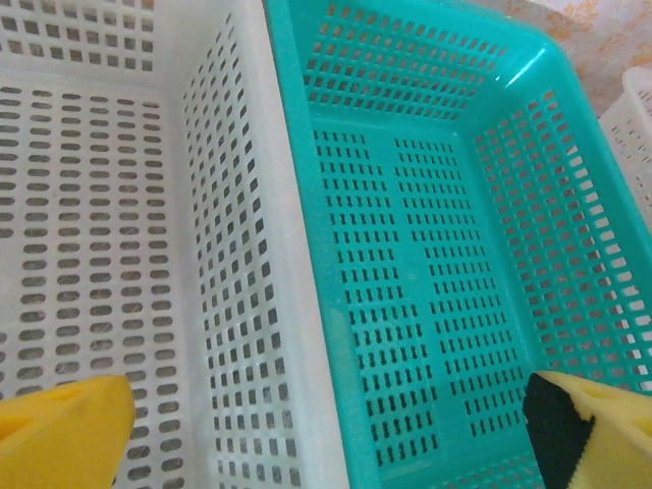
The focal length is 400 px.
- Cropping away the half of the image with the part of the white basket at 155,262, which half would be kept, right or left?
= right
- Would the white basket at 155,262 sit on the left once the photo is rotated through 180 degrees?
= no
